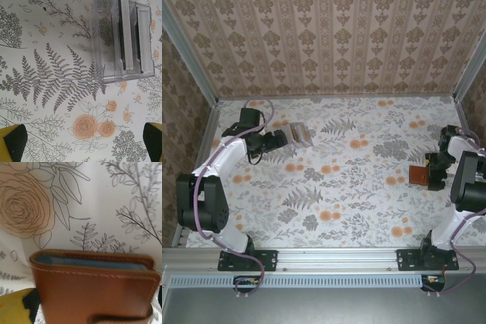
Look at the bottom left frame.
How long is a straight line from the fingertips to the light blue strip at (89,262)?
~2.6 cm
